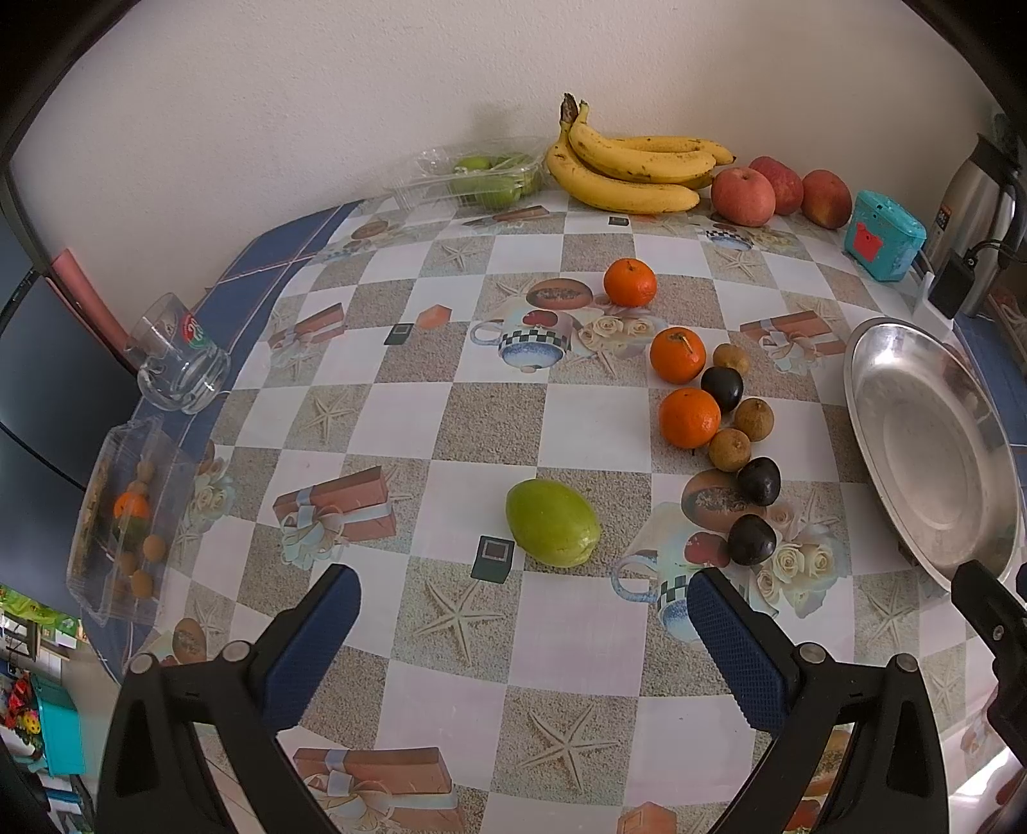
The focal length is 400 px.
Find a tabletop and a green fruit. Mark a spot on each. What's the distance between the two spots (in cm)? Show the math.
Tabletop: pixel (450, 411), depth ~ 25.5 cm
Green fruit: pixel (552, 523), depth ~ 17.6 cm
Gap across the image ~ 8.5 cm
Depth gap = 25.5 - 17.6 = 7.9 cm
Total distance = sqrt(gap across the image**2 + depth gap**2) = sqrt(8.5**2 + 7.9**2) = 11.6 cm
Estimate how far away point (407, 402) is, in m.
0.265
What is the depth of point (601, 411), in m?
0.239
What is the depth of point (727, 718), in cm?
14.3
